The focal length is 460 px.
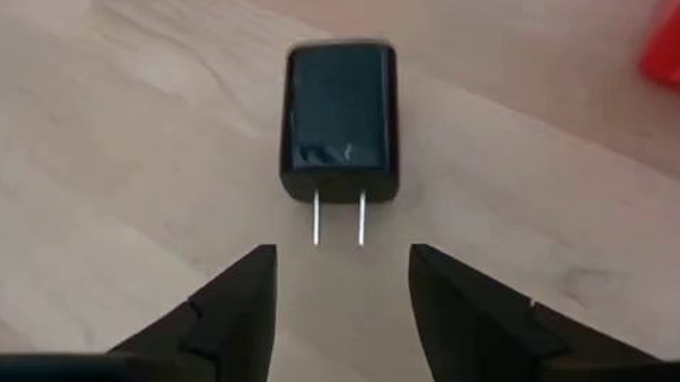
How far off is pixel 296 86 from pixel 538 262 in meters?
0.082

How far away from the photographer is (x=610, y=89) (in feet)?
0.473

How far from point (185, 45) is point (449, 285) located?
5.29 inches

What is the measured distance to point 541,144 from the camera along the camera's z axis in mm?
141

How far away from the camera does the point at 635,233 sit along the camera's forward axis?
0.130 m

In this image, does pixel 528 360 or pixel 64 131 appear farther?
pixel 64 131

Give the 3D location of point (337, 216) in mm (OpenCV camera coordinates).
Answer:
(-1, 8, 140)

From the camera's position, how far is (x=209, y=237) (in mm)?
142

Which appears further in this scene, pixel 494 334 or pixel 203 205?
pixel 203 205

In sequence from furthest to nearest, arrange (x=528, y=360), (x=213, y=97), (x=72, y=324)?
(x=213, y=97) → (x=72, y=324) → (x=528, y=360)

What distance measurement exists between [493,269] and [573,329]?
6.3 cm

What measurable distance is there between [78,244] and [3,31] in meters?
0.108

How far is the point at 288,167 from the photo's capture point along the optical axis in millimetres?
116

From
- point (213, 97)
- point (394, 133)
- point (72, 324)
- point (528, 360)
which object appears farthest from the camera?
point (213, 97)

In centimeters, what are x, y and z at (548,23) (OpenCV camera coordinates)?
(6.7, -5.5, 15.3)

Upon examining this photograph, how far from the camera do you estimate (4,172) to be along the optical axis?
0.158m

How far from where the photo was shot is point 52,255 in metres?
0.146

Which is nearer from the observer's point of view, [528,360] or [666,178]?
[528,360]

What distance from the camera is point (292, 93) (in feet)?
0.395

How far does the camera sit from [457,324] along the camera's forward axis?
0.083 m

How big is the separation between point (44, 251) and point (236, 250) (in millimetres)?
69

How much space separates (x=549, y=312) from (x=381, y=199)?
65 mm

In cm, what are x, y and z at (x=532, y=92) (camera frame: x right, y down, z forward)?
(5.9, -3.1, 14.6)
